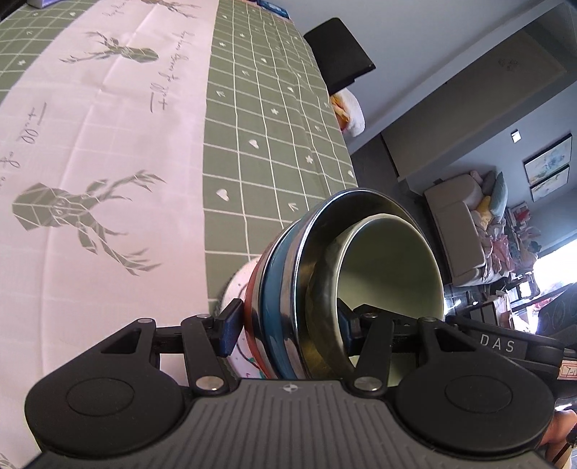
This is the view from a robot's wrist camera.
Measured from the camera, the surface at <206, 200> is 28.0 cm away.
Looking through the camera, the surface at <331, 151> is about 47.0 cm away.
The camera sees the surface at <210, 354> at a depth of 7.3 cm.
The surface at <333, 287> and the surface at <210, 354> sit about 5.9 cm from each other.
